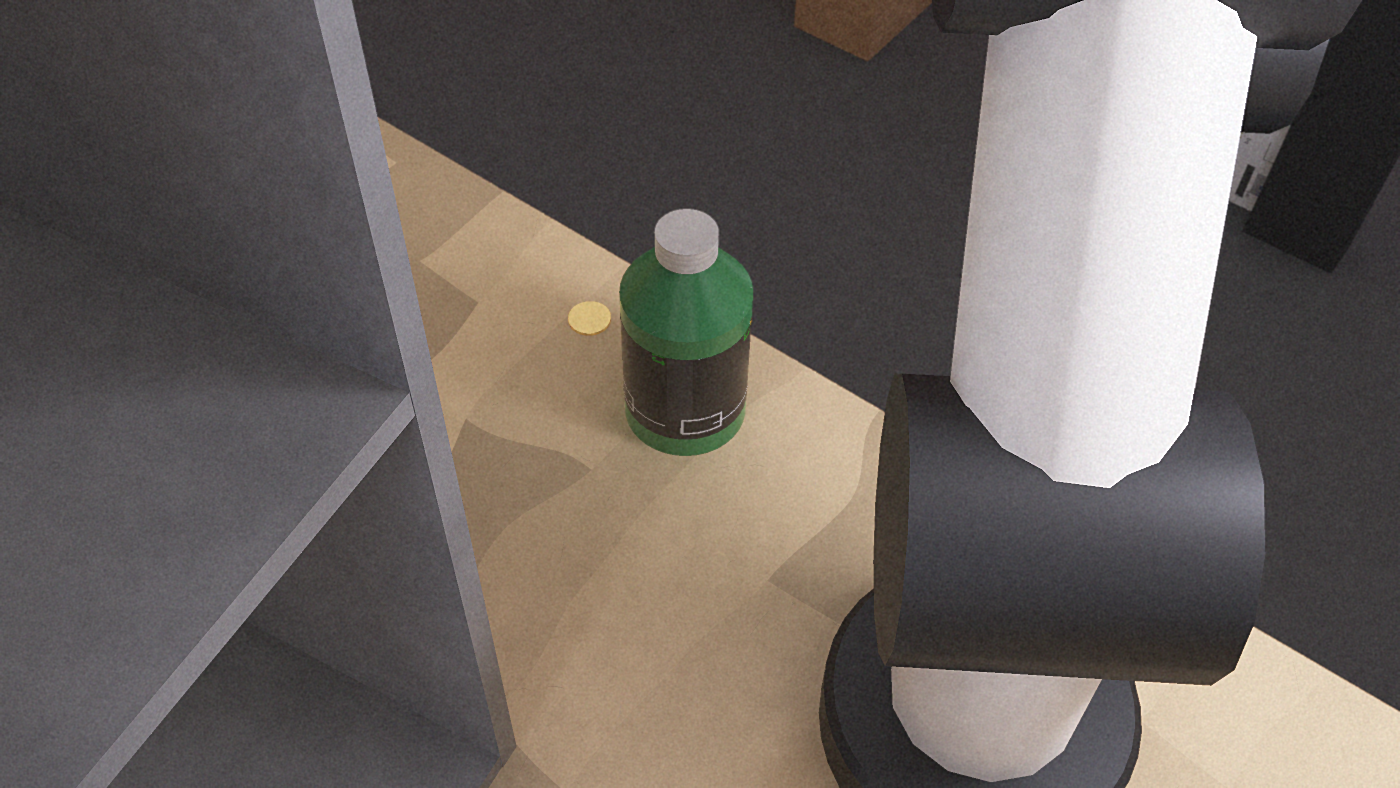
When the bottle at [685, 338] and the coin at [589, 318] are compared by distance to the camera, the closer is the bottle.
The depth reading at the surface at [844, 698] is 613 mm.
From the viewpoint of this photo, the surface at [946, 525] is 455 mm away.
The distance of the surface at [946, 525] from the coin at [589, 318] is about 376 mm.
